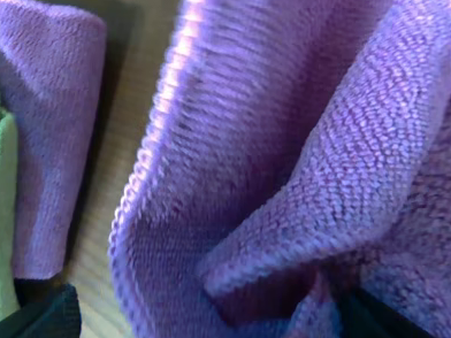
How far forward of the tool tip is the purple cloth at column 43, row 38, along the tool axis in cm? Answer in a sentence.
Moving straight along its axis, the tool tip reaches the level of the purple cloth at column 43, row 38 after 9.4 cm.
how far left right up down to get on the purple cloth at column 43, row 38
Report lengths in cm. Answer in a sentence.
To line the gripper up with the purple cloth at column 43, row 38, it should move 6.8 cm left and 5.9 cm up.
